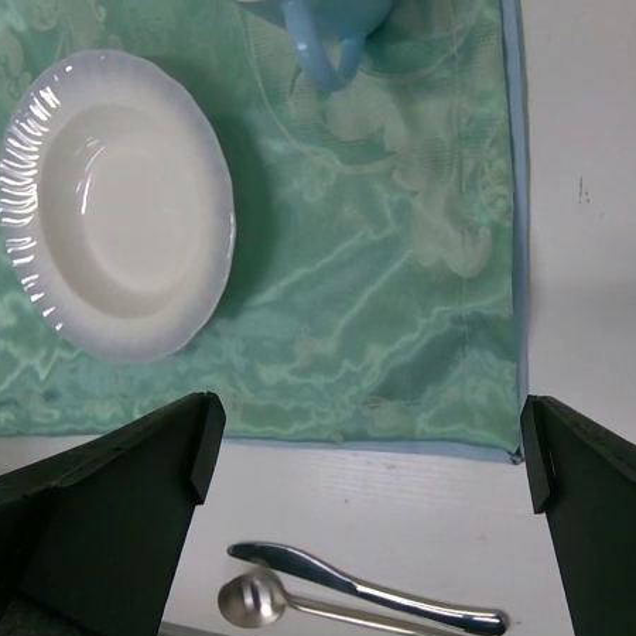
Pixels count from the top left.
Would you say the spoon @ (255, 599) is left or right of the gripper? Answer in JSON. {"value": "left"}
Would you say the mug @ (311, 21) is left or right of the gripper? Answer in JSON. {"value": "left"}
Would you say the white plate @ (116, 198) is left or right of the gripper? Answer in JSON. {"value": "left"}
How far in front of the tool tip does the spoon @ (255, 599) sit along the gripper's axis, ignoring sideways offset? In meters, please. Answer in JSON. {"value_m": 0.038}
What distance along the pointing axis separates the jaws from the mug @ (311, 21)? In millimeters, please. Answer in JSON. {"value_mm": 186}
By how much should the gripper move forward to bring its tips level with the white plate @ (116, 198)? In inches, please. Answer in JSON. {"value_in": 10.0}
